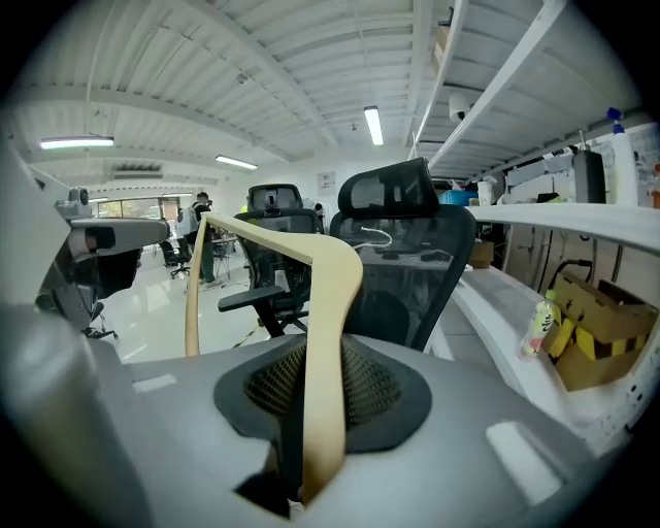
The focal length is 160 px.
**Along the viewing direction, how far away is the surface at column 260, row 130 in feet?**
7.5 feet

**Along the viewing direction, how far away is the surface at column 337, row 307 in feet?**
0.4 feet

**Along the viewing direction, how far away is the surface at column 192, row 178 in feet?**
11.5 feet

